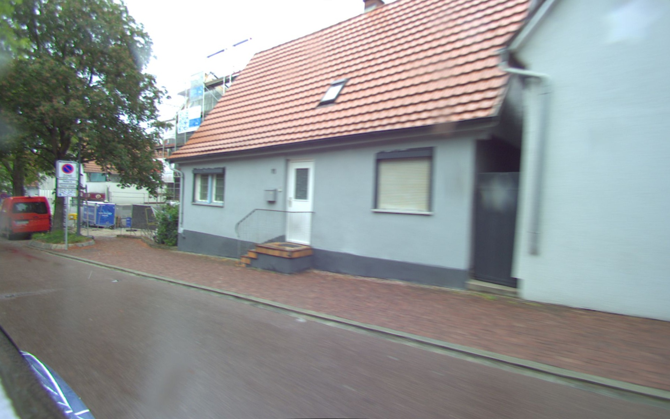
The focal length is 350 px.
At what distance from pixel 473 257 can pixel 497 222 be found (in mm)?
709

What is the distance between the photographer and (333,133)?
7.61m

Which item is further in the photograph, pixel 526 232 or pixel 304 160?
pixel 304 160

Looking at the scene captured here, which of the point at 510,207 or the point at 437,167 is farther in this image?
the point at 437,167

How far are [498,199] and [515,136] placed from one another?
7.39ft

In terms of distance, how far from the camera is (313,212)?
8.12 m

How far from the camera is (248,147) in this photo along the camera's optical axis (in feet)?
31.1

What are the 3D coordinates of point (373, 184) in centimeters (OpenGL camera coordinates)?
(88, 48, -703)

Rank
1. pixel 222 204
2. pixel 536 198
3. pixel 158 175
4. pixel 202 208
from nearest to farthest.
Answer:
1. pixel 536 198
2. pixel 222 204
3. pixel 202 208
4. pixel 158 175

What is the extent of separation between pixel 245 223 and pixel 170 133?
2262 cm

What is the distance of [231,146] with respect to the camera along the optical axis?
10.2 meters

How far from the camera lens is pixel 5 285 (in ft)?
23.8

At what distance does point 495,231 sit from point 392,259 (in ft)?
6.26

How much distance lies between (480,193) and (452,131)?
114 cm

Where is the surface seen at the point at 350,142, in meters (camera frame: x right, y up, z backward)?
(0.43, 1.32, -7.23)

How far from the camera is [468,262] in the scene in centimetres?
580

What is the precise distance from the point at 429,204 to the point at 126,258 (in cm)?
1011

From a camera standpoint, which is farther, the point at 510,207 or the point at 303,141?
the point at 303,141

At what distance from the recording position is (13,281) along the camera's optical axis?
25.3ft

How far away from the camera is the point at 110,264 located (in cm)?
1020

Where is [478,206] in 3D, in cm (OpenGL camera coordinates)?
(252, 2, -587)

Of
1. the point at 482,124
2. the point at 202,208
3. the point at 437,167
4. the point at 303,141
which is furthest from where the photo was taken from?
the point at 202,208

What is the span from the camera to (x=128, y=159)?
52.1 feet
